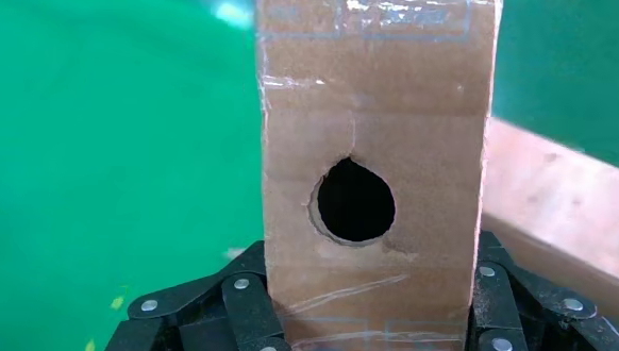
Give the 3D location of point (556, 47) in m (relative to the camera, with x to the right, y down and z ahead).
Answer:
(0.310, -0.161, 0.562)

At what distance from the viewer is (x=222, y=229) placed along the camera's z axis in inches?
22.87

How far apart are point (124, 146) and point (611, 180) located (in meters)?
0.609

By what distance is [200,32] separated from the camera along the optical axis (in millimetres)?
630

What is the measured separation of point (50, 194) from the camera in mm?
624

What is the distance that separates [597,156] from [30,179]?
2.346 ft

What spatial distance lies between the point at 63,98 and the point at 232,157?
0.791 feet

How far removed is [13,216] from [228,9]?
38.0cm

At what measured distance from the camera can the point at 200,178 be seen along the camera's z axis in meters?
0.597

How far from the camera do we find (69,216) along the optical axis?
0.614 metres

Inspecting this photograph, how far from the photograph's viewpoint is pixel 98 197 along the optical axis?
61.4 cm

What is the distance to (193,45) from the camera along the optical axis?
629mm

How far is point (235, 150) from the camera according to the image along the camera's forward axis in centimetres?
59.7

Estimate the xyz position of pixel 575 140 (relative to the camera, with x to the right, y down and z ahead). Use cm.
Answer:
(32.9, -4.3, 54.4)
